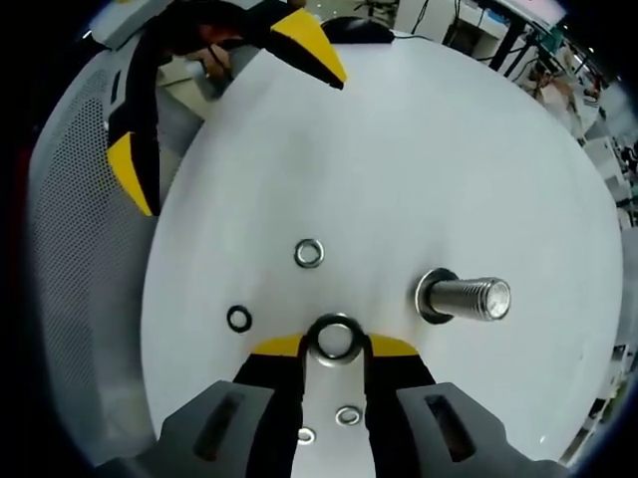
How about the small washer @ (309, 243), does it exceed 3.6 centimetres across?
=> no
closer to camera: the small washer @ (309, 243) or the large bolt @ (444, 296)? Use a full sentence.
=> Of the small washer @ (309, 243) and the large bolt @ (444, 296), the camera is closer to the large bolt.
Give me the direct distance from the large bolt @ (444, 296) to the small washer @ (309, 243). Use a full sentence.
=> distance from the large bolt @ (444, 296) to the small washer @ (309, 243) is roughly 8.8 centimetres
